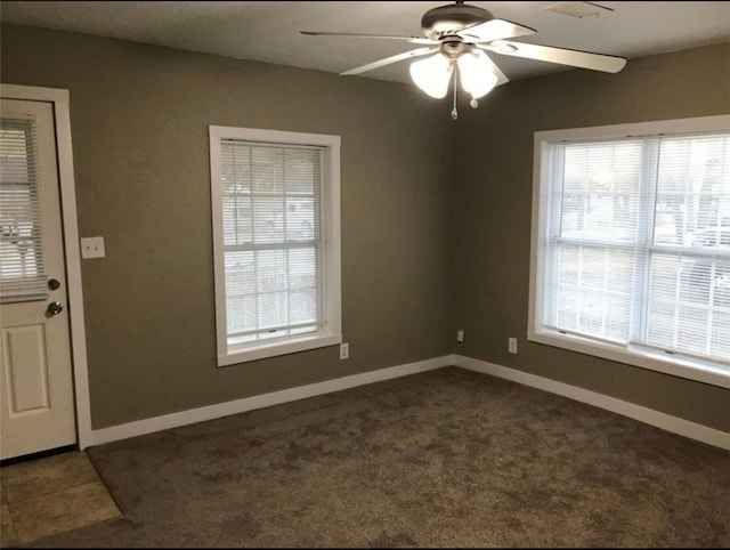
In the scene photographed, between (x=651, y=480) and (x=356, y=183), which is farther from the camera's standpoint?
(x=356, y=183)

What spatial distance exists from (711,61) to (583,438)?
2298 mm

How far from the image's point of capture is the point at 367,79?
418 centimetres

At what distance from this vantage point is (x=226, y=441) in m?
3.42

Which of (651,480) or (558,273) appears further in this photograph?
(558,273)

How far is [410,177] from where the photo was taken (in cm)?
452

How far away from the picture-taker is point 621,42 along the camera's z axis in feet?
10.6

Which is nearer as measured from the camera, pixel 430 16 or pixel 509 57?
pixel 430 16

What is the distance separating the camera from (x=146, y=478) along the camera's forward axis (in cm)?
297

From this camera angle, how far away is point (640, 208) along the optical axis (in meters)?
3.68

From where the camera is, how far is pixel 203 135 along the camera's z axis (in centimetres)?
354

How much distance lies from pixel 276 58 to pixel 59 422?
8.27 ft

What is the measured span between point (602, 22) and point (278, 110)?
6.56 feet

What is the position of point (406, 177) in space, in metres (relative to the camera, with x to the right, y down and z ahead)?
(0.33, -0.76, 4.50)

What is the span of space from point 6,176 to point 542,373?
145 inches

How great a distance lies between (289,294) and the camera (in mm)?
4129

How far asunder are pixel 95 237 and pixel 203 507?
5.24 ft

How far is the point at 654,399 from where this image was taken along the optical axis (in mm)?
3668

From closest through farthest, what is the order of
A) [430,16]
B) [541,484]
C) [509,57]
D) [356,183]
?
[430,16]
[541,484]
[509,57]
[356,183]

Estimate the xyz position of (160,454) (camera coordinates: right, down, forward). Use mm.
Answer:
(-1152, 1011, 3236)

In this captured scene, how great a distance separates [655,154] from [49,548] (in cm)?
376

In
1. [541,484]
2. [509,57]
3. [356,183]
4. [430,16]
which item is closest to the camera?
[430,16]

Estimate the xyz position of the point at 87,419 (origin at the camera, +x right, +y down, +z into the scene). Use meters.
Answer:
(-1.60, 0.83, 3.32)
